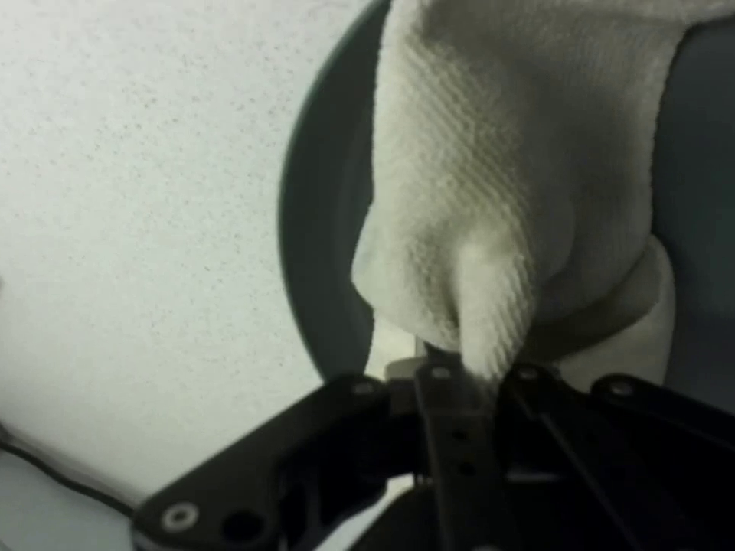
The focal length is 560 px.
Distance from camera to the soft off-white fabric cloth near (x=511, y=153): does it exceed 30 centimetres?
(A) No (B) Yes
(A) No
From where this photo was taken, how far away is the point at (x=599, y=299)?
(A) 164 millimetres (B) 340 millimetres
(A) 164 millimetres
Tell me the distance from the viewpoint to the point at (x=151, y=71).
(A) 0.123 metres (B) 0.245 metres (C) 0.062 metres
(B) 0.245 metres
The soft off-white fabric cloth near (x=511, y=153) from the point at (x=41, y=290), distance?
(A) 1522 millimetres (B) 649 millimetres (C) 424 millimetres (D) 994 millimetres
(C) 424 millimetres
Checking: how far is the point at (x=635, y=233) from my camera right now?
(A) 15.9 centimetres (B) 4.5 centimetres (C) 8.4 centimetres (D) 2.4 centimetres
(A) 15.9 centimetres
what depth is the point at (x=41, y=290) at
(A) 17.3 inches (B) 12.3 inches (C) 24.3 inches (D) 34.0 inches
(A) 17.3 inches
